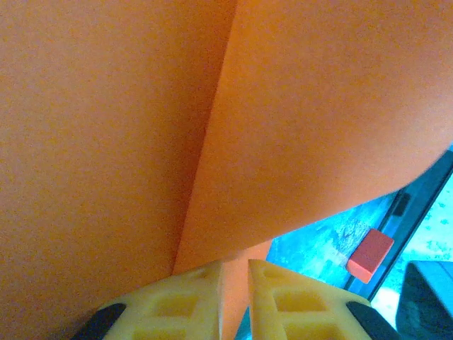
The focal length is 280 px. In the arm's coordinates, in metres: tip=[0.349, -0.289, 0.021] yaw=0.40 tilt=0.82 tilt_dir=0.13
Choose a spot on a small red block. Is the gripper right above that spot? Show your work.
Small red block: at (364, 262)
Going straight down, the gripper lands at: (229, 271)
Gap right in the picture ≈ 0.216 m
Gap up in the picture ≈ -0.206 m (measured in the arm's xy plane; from this camera angle, the point appears above the landing spot)
Picture right, in the arm's axes = (cos(yaw), sin(yaw)) = (cos(0.40), sin(0.40)) = (0.921, 0.389)
Picture up, in the arm's axes = (-sin(yaw), cos(yaw)) = (-0.389, 0.921)
Move = gap right × picture right + gap up × picture up = 0.216 × (0.921, 0.389) + (-0.206) × (-0.389, 0.921) = (0.279, -0.106) m
Goal = tip + move = (0.349, -0.289) + (0.279, -0.106) = (0.628, -0.395) m
Length of the move = √(0.279² + (-0.106)²) = 0.298 m
Lined up (within 0.02 m)? 0.298 ≥ 0.02, so no
